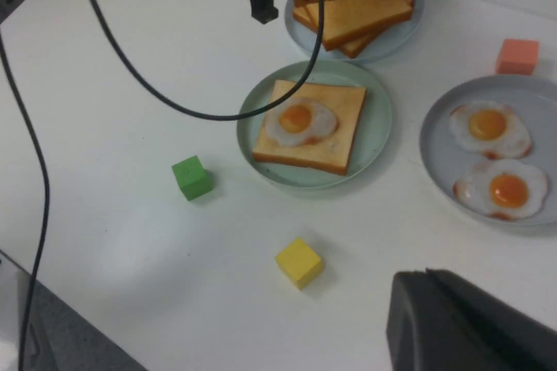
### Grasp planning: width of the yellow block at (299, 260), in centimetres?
3.7 cm

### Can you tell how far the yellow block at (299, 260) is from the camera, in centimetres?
48.1 cm

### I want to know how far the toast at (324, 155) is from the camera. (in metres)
0.545 m

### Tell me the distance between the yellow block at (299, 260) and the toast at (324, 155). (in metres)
0.136 m

